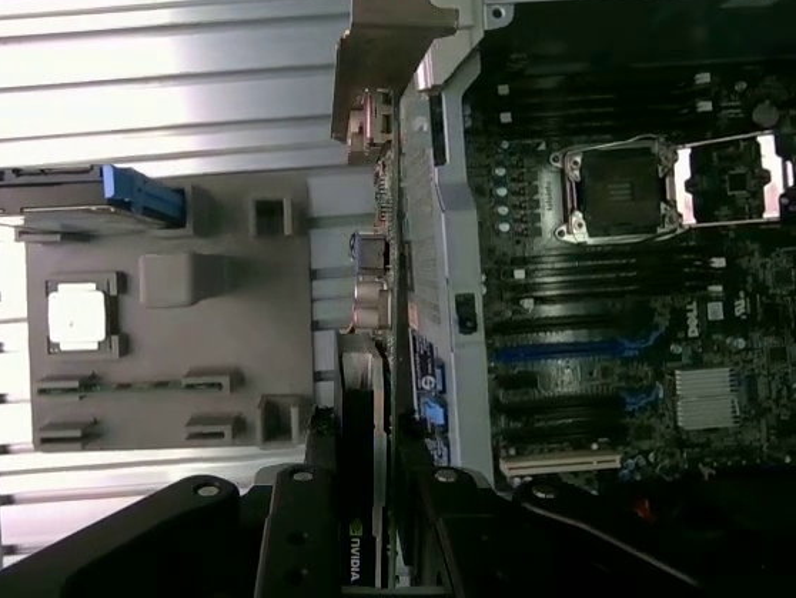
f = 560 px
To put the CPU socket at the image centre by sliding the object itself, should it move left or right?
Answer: left
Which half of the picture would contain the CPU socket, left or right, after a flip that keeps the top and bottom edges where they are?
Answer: left
